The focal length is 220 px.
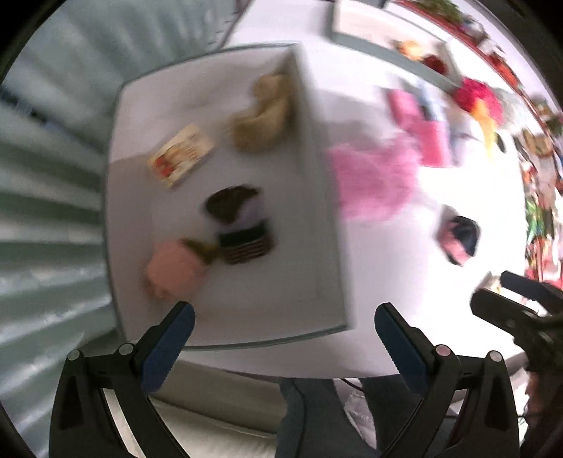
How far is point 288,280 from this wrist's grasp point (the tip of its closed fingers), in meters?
0.117

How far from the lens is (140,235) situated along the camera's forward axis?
0.682 feet

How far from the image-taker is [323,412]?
35.0 centimetres

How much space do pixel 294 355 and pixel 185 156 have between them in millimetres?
276

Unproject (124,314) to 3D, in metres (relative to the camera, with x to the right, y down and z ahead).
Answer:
(-0.150, 0.070, 0.159)

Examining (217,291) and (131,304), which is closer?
(131,304)

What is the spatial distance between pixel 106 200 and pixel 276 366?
266 mm

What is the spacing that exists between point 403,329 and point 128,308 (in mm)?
223

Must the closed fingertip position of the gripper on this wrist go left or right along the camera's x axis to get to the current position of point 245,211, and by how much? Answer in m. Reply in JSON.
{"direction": "left", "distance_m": 0.036}

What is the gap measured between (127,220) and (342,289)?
0.724ft

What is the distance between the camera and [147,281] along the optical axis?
0.680 ft

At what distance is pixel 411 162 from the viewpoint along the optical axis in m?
0.236

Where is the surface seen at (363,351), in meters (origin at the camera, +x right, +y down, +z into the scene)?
(0.109, 0.149, 0.251)

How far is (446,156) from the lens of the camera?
0.788ft

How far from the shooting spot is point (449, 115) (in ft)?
0.852

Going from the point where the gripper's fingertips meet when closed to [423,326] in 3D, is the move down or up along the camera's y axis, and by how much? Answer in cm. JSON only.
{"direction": "down", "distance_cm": 9.6}

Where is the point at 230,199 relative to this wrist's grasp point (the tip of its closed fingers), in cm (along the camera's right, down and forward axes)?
(-5.1, -7.5, 7.8)

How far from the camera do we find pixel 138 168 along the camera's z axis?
0.687ft

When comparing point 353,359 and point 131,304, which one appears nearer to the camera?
point 131,304

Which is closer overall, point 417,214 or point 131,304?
point 131,304

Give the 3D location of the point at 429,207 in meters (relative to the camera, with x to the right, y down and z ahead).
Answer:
(0.223, -0.050, 0.273)

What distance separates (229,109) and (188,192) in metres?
0.124

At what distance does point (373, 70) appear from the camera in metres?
0.271

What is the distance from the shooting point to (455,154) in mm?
259

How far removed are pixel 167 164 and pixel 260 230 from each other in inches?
5.60
